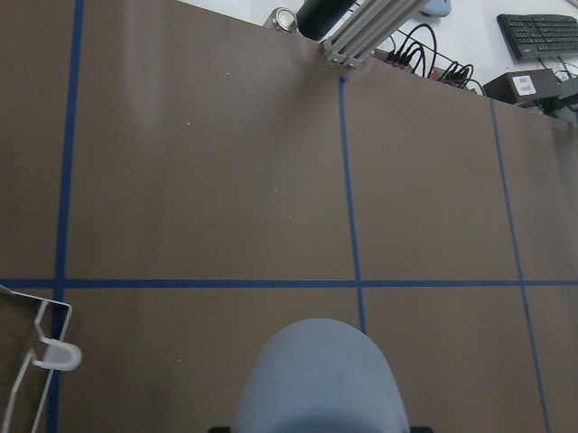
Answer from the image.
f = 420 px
Query: Point x=350, y=132 closer than point x=533, y=49? (Y/N)
Result: Y
Query: how far away is point x=377, y=249 from the camera in this shot
Result: Approx. 24.7 inches
Query: For this image, determine the depth of point x=156, y=265.
Result: Approx. 18.2 inches
Query: distance from camera to point x=302, y=63?
Result: Approx. 25.6 inches
Query: Point x=156, y=265 is how far from point x=302, y=63?
Result: Approx. 15.2 inches
